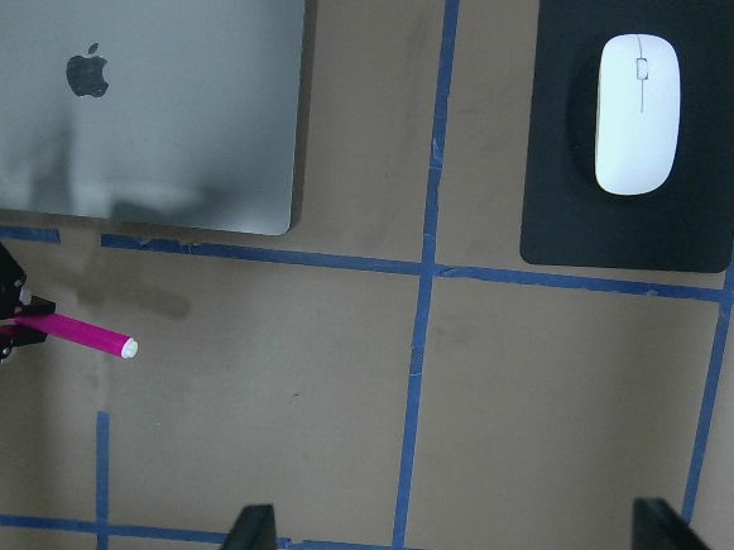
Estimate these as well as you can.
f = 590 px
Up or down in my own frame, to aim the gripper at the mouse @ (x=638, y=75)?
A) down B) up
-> B
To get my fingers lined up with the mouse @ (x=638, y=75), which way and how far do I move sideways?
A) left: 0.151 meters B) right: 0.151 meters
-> B
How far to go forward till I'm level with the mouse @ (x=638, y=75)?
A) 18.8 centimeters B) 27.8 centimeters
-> B
